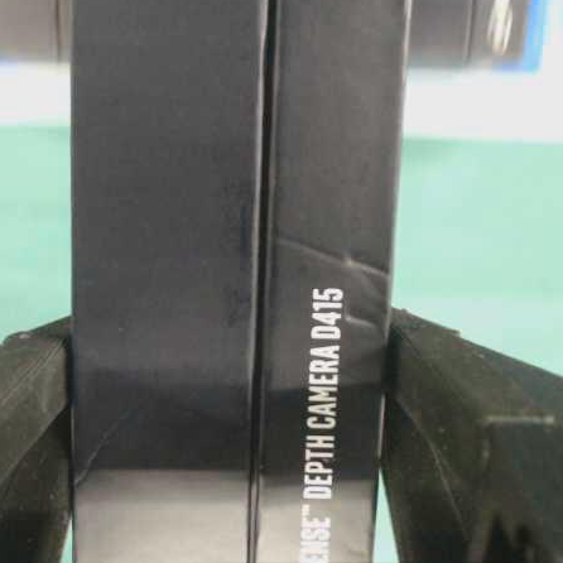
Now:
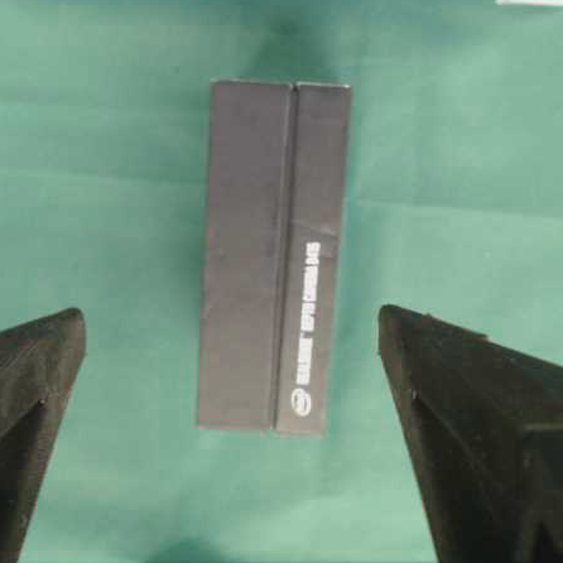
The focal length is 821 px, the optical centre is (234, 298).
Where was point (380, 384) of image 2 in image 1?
hidden
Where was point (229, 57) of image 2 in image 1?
hidden
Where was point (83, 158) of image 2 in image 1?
hidden
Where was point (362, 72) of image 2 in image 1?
hidden
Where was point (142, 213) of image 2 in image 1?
hidden
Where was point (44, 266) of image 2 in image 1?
hidden
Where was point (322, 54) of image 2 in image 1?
hidden
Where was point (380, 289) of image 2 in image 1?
hidden
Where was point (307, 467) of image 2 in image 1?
hidden
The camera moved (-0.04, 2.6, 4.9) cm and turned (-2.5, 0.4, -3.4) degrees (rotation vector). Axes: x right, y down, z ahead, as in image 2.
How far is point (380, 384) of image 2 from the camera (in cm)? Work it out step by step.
Same point in image 1: hidden, so can't triangulate
Depth ≈ 42.5 cm
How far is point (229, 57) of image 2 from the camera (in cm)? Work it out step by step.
Same point in image 1: hidden, so can't triangulate
Depth ≈ 39.4 cm
